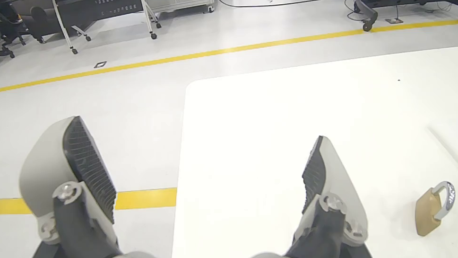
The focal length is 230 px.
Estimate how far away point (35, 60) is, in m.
2.987
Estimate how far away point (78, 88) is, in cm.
219.3
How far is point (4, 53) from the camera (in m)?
3.304
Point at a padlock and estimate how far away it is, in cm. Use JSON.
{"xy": [431, 212], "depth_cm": 22.1}
